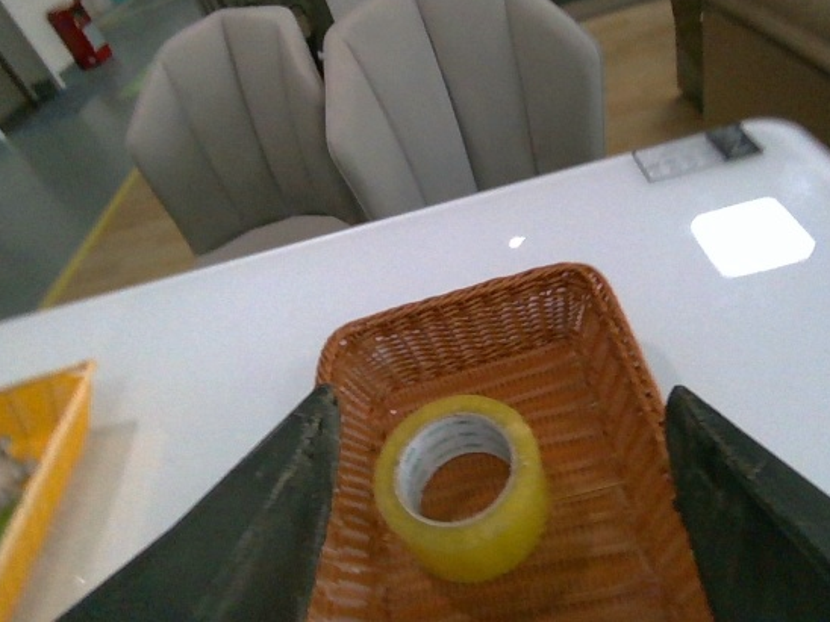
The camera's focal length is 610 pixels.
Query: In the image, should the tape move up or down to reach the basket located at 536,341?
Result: up
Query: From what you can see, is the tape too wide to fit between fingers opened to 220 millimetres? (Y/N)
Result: N
